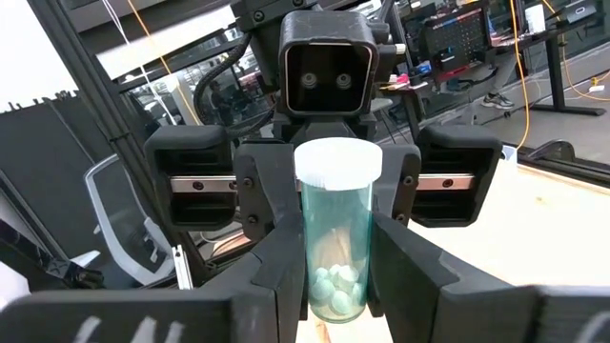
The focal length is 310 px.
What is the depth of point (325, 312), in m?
0.105
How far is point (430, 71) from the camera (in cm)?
239.5
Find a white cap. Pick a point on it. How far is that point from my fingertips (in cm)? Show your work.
Where the fingertips would meet: at (340, 223), depth ~ 10.9 cm
White cap: at (337, 161), depth ~ 9.0 cm
Ahead = object depth - fingertip depth = 9.0 - 10.9 = -1.9 cm
Right of the fingertips ~ -0.3 cm
Down from the fingertips ~ -2.1 cm
Distance = sqrt(ahead**2 + right**2 + down**2) = sqrt((-1.9)**2 + (-0.3)**2 + (-2.1)**2) = 2.8 cm
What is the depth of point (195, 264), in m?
0.651
